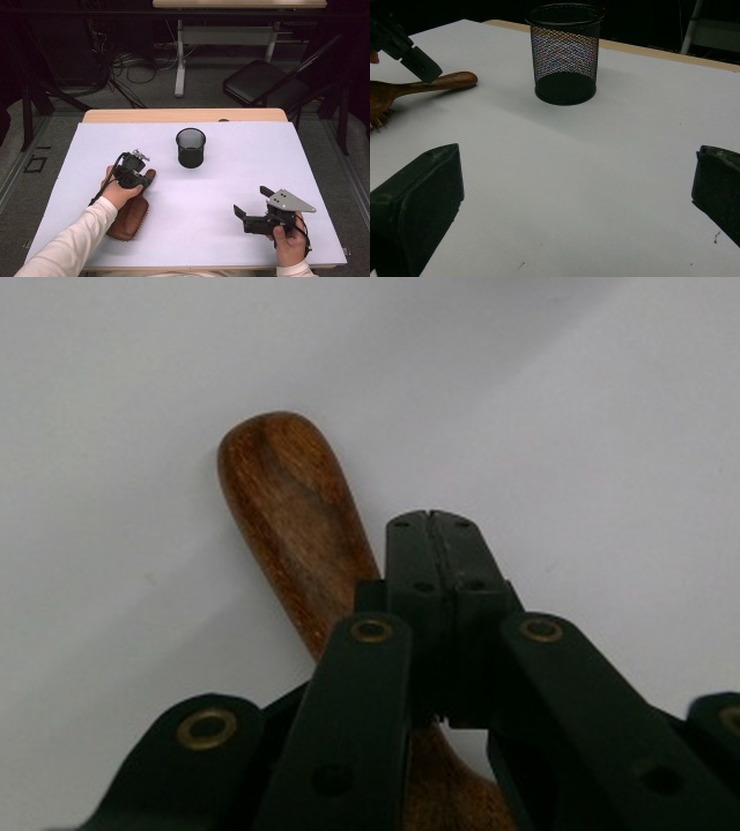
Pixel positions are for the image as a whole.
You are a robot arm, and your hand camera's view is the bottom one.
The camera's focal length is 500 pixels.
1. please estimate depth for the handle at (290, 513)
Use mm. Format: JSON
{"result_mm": 121}
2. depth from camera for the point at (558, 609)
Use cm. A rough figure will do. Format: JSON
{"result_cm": 14}
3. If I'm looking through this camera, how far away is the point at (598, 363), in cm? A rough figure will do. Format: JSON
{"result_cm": 16}
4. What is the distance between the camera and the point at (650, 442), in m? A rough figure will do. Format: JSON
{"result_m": 0.15}
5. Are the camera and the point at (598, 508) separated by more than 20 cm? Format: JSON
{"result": false}
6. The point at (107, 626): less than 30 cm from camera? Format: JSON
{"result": true}
